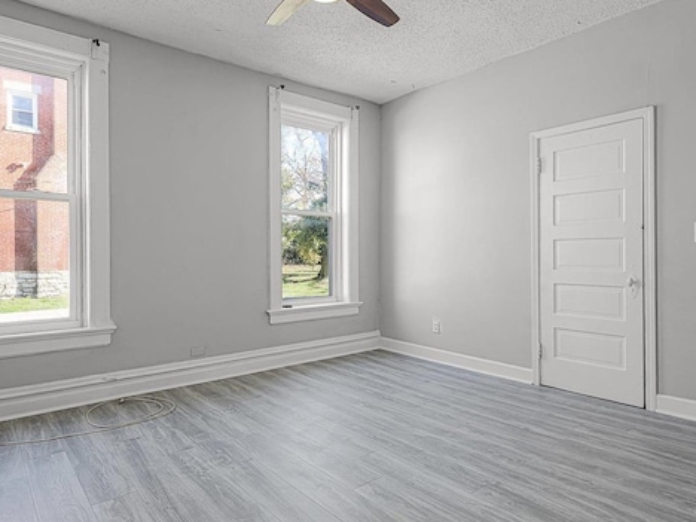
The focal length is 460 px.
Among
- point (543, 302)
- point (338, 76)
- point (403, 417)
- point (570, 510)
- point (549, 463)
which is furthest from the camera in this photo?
point (338, 76)

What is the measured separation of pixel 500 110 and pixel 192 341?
11.0 feet

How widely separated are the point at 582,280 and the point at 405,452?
6.73 ft

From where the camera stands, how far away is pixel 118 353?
137 inches

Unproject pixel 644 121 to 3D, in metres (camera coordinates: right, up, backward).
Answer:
(2.05, 0.96, -3.24)

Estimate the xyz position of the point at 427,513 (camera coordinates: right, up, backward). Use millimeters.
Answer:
(333, -1064, -1887)

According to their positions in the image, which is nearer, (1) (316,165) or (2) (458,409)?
(2) (458,409)

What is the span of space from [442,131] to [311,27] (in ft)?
5.65

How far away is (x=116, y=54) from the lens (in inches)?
140

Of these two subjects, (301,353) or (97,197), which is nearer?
(97,197)

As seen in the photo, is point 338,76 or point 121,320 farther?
point 338,76

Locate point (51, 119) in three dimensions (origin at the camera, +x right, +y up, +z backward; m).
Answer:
(-2.15, 1.02, -3.38)

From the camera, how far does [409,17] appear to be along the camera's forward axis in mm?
3383

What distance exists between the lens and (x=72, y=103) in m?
3.45

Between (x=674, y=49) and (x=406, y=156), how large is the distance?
247 cm

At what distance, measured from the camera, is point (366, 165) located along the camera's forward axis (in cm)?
525

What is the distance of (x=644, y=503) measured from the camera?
1.97 metres

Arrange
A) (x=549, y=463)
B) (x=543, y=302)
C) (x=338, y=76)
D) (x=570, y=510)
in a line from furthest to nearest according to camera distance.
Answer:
(x=338, y=76) → (x=543, y=302) → (x=549, y=463) → (x=570, y=510)

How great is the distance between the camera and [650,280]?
125 inches

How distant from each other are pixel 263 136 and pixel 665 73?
10.4 ft

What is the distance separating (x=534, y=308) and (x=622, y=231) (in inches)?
35.3

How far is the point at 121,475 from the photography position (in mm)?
2226

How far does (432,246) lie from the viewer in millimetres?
4758
